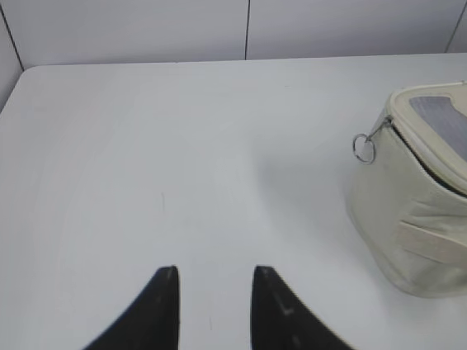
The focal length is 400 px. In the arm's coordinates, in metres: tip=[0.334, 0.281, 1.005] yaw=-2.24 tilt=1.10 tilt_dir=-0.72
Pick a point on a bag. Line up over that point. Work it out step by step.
Bag: pixel (424, 215)
Spot straight below the gripper: below the image
Gap right in the image ≈ 0.185 m
Gap up in the image ≈ 0.149 m
Image right, in the arm's axes = (cos(yaw), sin(yaw)) = (cos(-2.24), sin(-2.24)) = (-0.620, -0.784)
Image up, in the arm's axes = (-sin(yaw), cos(yaw)) = (0.784, -0.620)
Move = gap right × image right + gap up × image up = 0.185 × (-0.620, -0.784) + 0.149 × (0.784, -0.620) = (0.002, -0.237) m
New position = tip + move = (0.334, 0.281) + (0.002, -0.237) = (0.336, 0.044) m
Length of the move = √(0.002² + (-0.237)²) = 0.237 m
Already lined up (within 0.02 m)? 0.237 ≥ 0.02, so no
